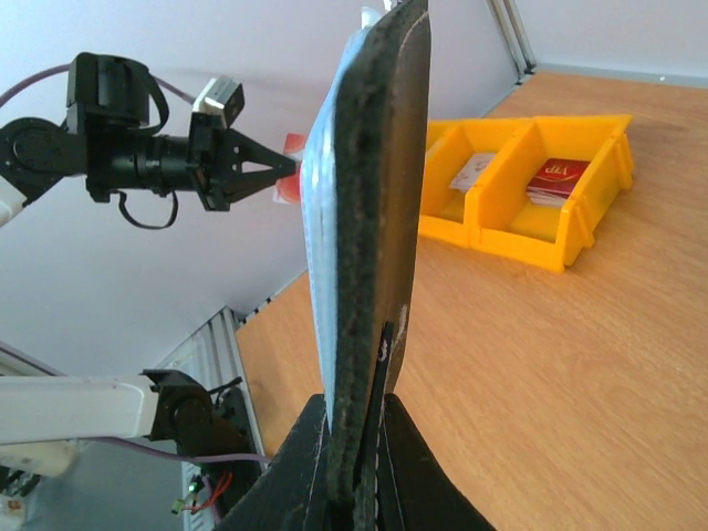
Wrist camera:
<question>If I'm looking through this camera, how far away is the point at (434, 252)? Round it.</question>
<answer>60 cm</answer>
<question>Going by depth from the camera, is the point at (456, 145) the nearer one relative to the point at (579, 263)?</question>
<answer>no</answer>
<question>Of the point at (431, 424) and the point at (607, 370), which has the smaller depth?</question>
<answer>the point at (607, 370)</answer>
<question>I want to know how far the point at (288, 241) is from the camera. Round it.</question>
<answer>81 cm</answer>
<question>Estimate the camera's range to the point at (243, 210). Round it.</question>
<answer>75 cm</answer>
